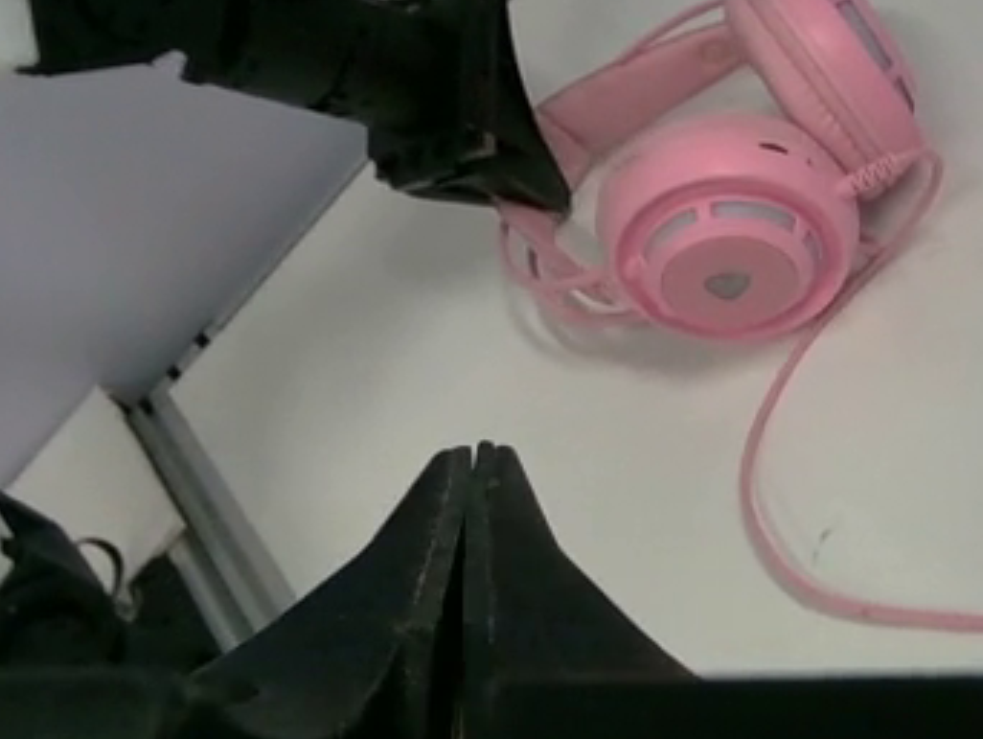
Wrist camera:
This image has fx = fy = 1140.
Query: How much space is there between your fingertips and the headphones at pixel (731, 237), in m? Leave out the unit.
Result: 0.306
